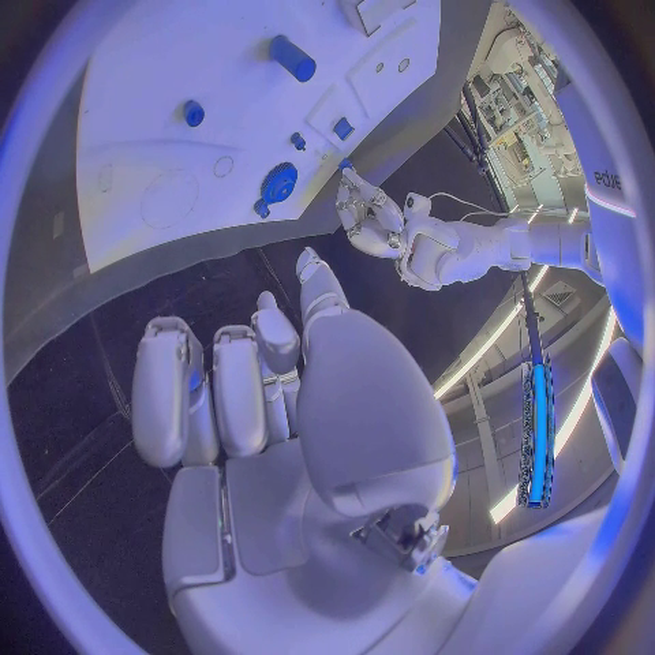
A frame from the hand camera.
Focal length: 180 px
How much further from the lens than the point at (229, 268) is the point at (407, 315) in m?
0.236

Given the point at (295, 158) and the point at (482, 307), return the one farther from the camera.
point at (482, 307)

I want to know how far the point at (455, 429) is from the camera. Use m.
2.116

What's the distance to the point at (255, 188) from the camera position in m?
0.225

What distance is the point at (202, 299) from the camera at in m?
0.678

Measure the point at (455, 429) to the point at (407, 315), straight line. Use m.
2.198

